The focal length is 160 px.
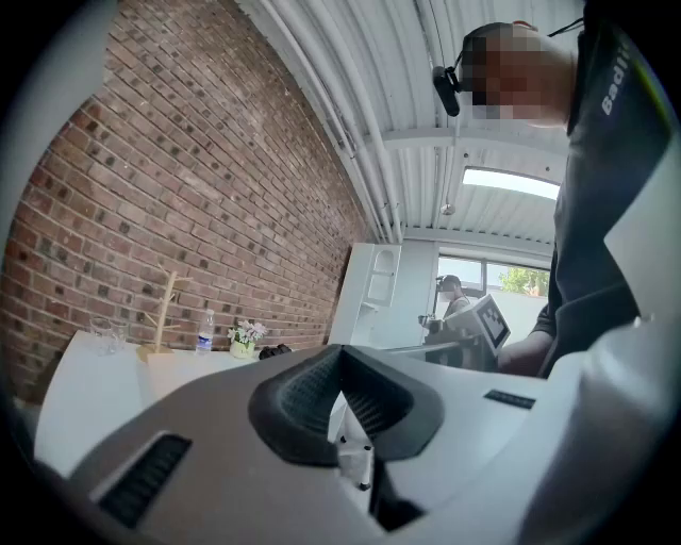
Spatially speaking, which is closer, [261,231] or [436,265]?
[261,231]

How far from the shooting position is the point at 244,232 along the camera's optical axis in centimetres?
76.1

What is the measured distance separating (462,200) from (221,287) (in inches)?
113.65

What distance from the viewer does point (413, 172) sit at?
1829mm

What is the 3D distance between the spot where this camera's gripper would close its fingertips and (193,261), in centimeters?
78.3

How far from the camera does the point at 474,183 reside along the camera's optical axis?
1.229 m

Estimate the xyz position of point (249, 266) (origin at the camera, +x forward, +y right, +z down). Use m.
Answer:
(0.818, -0.498, -0.007)

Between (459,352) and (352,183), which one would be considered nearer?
(459,352)

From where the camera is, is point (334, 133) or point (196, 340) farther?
point (334, 133)

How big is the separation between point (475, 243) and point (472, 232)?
0.216 meters

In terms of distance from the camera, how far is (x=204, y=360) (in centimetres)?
51.9

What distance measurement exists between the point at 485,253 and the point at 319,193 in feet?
9.779

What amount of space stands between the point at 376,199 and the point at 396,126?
2.881ft

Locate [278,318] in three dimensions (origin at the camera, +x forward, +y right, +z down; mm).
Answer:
(1048, -429, 354)

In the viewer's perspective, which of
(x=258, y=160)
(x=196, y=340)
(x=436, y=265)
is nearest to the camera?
(x=196, y=340)

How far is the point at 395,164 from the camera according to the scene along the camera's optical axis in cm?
176.6

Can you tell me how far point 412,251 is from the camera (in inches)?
111.68

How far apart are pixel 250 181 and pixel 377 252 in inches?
53.16

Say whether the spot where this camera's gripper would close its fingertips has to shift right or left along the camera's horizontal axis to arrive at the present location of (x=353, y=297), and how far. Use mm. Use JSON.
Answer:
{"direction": "right", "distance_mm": 134}

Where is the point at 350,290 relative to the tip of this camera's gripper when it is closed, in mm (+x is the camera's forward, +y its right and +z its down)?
(1571, 103, 180)

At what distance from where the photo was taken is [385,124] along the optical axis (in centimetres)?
133.0

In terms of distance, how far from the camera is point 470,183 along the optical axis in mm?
1248

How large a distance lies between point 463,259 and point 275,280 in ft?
10.572

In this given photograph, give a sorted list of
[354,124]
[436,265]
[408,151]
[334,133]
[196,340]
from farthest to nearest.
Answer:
[436,265] → [408,151] → [334,133] → [354,124] → [196,340]

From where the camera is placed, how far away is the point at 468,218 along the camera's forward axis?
2.180m

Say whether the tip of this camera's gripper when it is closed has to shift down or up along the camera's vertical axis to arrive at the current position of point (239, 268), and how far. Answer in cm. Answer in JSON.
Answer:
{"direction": "up", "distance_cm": 4.9}

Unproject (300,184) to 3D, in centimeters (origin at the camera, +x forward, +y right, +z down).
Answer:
(107.5, -28.6, -60.6)
